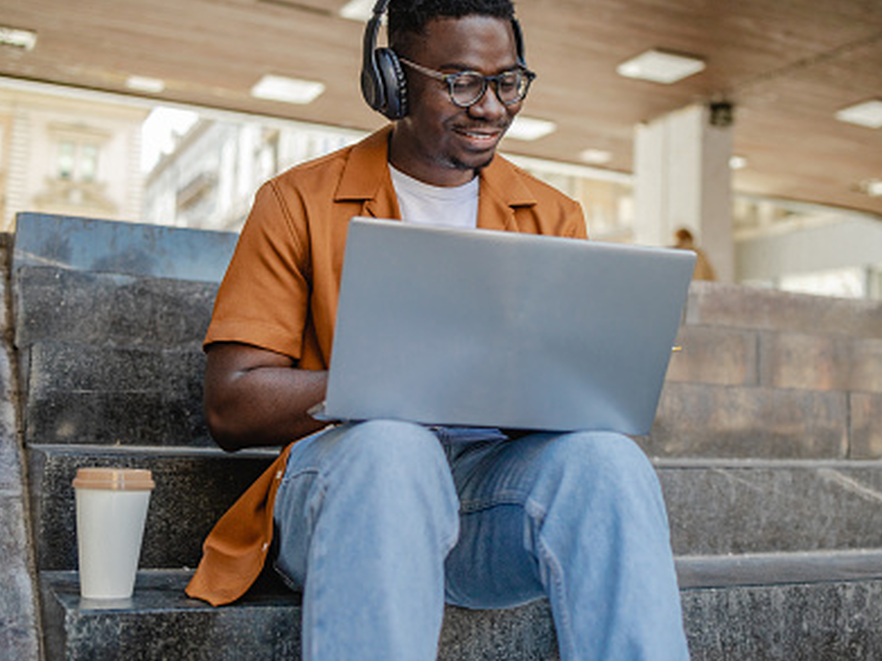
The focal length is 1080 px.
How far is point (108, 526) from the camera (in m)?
1.823
